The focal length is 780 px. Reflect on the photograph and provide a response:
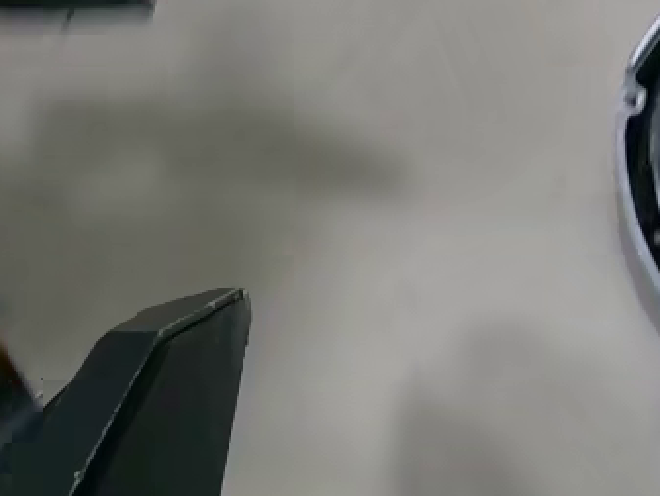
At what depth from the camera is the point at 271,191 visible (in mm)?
168

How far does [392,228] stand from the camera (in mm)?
159

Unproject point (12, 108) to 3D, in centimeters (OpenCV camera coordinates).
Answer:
(-7.5, -3.3, 18.9)

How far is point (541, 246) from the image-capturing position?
0.15 metres

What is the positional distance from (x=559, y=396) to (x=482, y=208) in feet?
0.13

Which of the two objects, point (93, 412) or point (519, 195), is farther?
point (519, 195)

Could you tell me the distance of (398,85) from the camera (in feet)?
0.54

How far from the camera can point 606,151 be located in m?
0.15

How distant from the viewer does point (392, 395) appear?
0.497 feet

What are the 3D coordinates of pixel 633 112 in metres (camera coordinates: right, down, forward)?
(0.057, -0.025, 0.138)

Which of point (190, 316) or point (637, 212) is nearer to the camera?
point (190, 316)

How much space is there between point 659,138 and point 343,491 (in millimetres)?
89

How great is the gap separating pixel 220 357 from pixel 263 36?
0.10 meters

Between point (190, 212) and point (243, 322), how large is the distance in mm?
69

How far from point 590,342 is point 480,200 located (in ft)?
0.12

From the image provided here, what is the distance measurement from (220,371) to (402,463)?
0.07 metres

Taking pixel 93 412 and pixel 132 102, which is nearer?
pixel 93 412

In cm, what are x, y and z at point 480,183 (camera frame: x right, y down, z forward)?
(3.1, -1.3, 15.5)

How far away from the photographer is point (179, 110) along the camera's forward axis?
0.18 metres

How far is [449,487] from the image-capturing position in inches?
5.67

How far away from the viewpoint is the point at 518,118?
0.507ft
